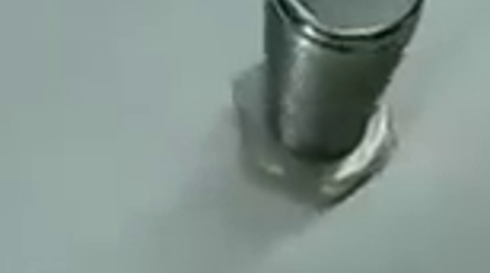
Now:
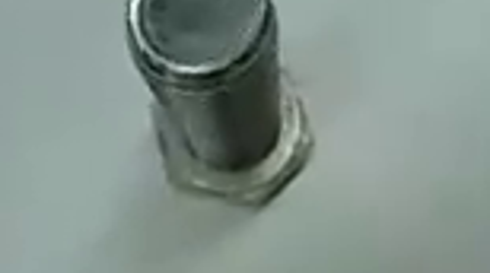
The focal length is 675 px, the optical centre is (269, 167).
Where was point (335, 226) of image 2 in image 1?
[401, 236]
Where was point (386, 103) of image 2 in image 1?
[466, 119]
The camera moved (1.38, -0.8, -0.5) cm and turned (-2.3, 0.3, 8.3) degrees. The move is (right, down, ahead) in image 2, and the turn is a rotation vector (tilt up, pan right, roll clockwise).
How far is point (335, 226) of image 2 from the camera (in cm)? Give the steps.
In image 1: (401, 236)
Lens distortion: small
Corrected for the turn = (401, 236) rotated by (2.3, -0.3, -8.3) degrees = (404, 189)
Parallax in x = 404 - 335 = 69 px
Pixels from centre = 404 - 269 = 135 px
Depth = (focal length * move right - pixels from centre * move ahead) / parallax = (675 * 1.38 - 135 * (-0.5)) / 69 = (931.5 - (-67.5)) / 69 = 999 / 69 = 14.5 cm
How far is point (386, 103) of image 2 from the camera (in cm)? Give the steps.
In image 1: (466, 119)
Lens distortion: too large to triangulate
Estimated depth: about 14.7 cm
